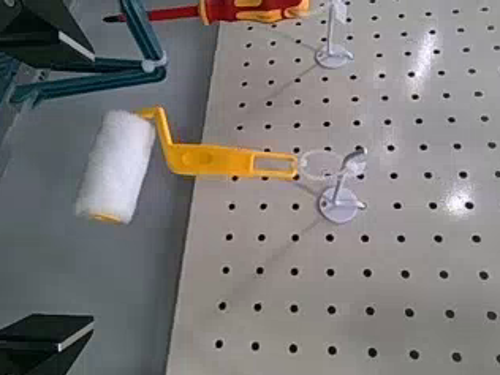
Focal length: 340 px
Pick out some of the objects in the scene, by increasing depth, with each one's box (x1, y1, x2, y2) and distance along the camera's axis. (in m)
1. white plastic hook: [299, 147, 367, 225]; 0.295 m
2. white plastic hook: [315, 0, 354, 68]; 0.368 m

